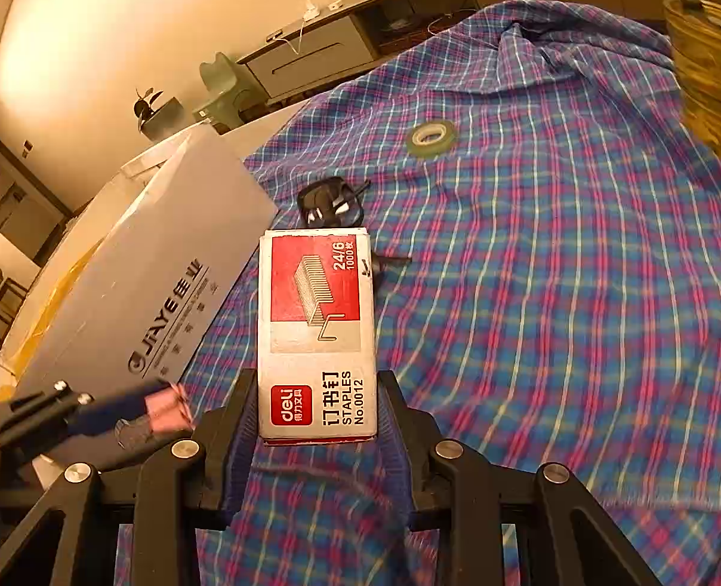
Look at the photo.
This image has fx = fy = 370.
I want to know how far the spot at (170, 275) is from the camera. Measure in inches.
10.0
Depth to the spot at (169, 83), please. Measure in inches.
77.3
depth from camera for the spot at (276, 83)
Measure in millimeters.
1541
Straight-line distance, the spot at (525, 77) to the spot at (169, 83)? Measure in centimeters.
253.2
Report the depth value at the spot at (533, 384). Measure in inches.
6.2
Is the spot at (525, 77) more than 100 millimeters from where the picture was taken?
Yes
